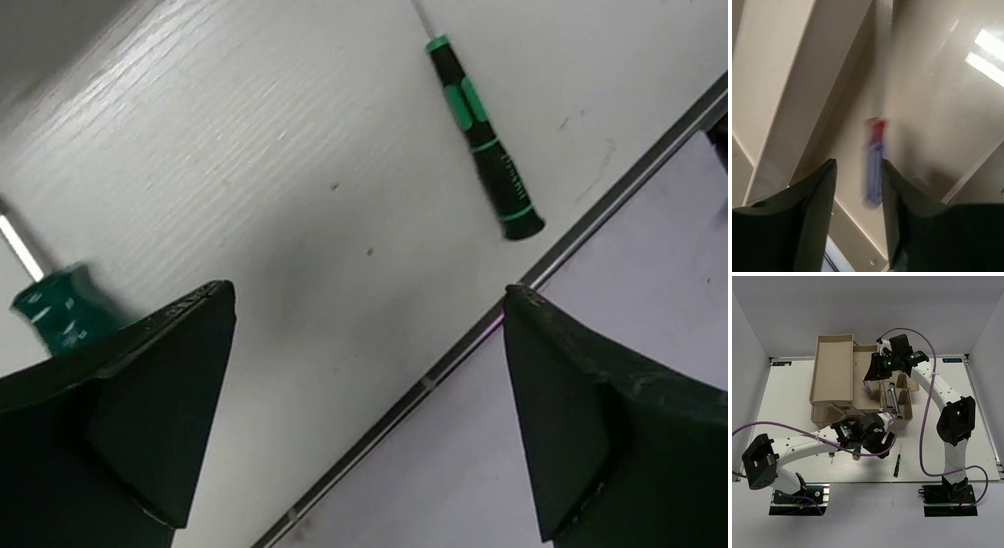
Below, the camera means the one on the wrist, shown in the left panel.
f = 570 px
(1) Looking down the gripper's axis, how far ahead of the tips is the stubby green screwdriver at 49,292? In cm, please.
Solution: 3.3
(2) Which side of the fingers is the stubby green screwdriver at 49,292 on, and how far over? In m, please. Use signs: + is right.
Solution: -0.120
